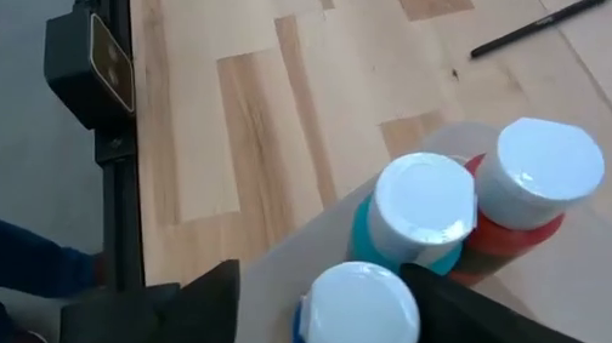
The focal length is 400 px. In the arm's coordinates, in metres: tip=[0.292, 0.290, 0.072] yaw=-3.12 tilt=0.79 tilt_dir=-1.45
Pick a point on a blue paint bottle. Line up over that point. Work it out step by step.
Blue paint bottle: pixel (356, 327)
Going straight down, the gripper lands at: (325, 324)
Error right in the image ≈ 0.007 m
Error up in the image ≈ -0.016 m
Image right, in the arm's axes = (cos(yaw), sin(yaw)) = (cos(-3.12), sin(-3.12)) = (-1.000, -0.022)
Image up, in the arm's axes = (-sin(yaw), cos(yaw)) = (0.022, -1.000)
Move = error right · image right + error up · image up = 0.007 · (-1.000, -0.022) + (-0.016) · (0.022, -1.000) = (-0.007, 0.016) m
Goal = tip + move = (0.292, 0.290) + (-0.007, 0.016) = (0.285, 0.306) m
Distance to move = √((-0.007)² + 0.016²) = 0.017 m
Lined up to begin with (within 0.02 m)? 0.017 < 0.02, so yes
